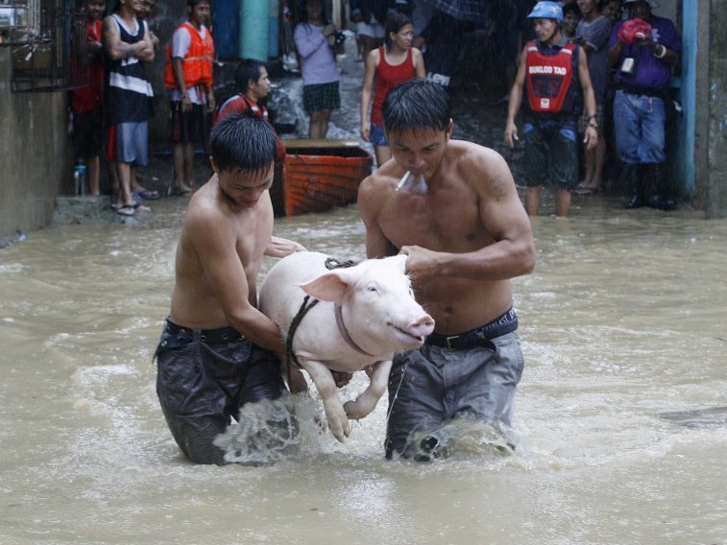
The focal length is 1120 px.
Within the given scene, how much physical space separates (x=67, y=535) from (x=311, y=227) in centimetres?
772

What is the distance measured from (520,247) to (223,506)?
1484mm

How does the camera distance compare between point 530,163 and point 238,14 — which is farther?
point 238,14

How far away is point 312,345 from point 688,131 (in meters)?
9.58

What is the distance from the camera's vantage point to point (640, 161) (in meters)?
12.5

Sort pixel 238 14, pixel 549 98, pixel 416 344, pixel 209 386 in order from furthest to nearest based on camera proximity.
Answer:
pixel 238 14
pixel 549 98
pixel 209 386
pixel 416 344

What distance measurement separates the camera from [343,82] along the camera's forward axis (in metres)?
17.3

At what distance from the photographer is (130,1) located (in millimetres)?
11300

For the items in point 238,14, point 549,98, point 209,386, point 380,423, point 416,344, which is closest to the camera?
point 416,344

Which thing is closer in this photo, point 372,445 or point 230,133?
point 230,133

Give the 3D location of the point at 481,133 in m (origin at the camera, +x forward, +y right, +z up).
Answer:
(15.80, 1.67, 1.96)

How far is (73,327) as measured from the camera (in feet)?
24.4

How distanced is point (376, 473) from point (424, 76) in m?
8.26

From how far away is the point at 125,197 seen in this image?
38.8 ft

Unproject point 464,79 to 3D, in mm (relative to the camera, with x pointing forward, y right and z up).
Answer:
(17488, 1579, 3031)

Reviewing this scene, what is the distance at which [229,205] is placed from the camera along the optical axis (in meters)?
4.37

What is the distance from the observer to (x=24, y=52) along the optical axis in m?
10.4

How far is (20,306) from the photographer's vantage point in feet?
26.0

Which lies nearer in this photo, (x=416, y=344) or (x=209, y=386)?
(x=416, y=344)

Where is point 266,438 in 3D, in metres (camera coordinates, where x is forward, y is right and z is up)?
(4.59, -0.40, -0.68)

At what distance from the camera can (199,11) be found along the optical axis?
1237 centimetres

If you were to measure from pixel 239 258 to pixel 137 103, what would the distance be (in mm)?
7686

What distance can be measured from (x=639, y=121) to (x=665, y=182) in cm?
114
